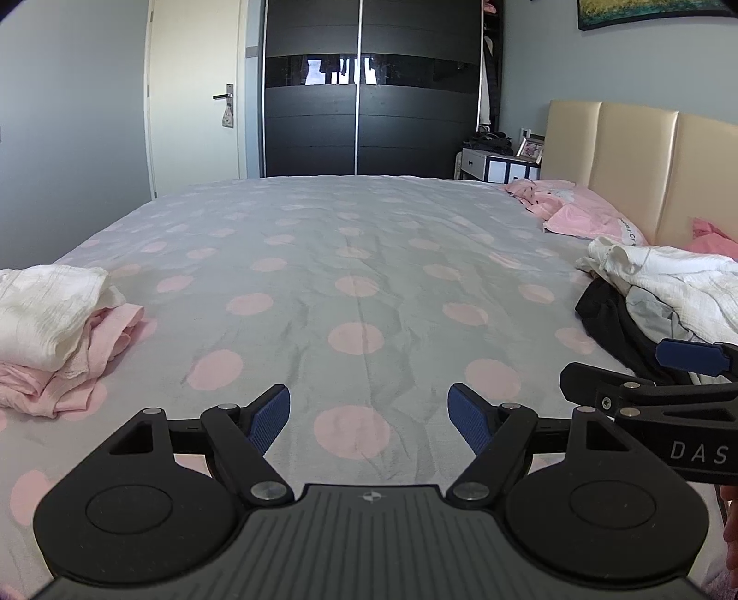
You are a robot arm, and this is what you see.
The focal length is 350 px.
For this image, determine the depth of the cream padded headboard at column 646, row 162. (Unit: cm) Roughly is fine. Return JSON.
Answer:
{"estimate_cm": 88}
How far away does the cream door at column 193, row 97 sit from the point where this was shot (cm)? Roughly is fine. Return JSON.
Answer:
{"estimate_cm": 195}
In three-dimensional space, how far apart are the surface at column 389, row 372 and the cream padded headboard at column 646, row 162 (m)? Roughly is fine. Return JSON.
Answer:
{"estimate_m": 1.26}
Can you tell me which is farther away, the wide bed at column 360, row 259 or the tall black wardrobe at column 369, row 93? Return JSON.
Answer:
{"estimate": "tall black wardrobe"}
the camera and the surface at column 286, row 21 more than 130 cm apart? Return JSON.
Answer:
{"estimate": true}
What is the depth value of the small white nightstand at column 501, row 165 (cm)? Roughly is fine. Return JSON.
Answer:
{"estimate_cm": 171}
